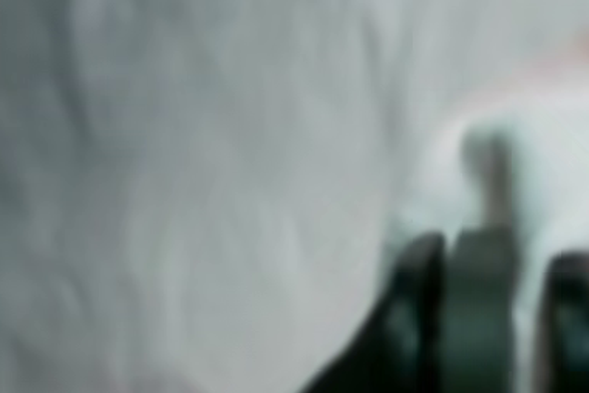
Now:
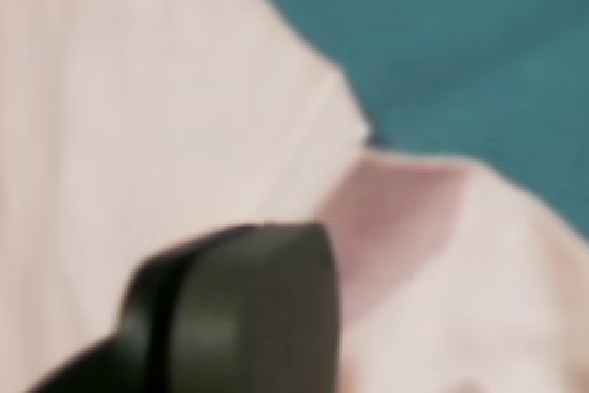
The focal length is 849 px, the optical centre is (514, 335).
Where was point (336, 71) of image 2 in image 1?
out of view
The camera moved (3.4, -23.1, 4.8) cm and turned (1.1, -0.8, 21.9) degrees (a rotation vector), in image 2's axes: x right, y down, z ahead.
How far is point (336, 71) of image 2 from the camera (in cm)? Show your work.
Match in image 1: out of view, so can't triangulate
Estimated depth ≈ 16.7 cm
